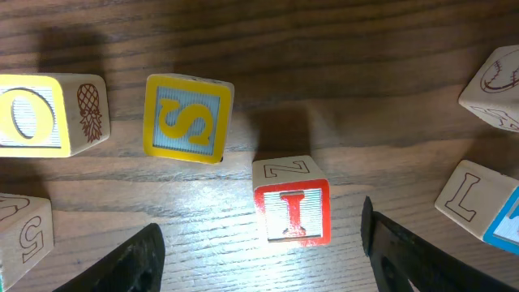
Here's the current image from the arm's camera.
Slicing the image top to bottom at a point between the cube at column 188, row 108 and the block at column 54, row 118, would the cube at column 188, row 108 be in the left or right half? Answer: Right
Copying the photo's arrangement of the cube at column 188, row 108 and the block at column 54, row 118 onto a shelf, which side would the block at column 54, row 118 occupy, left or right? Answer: Left
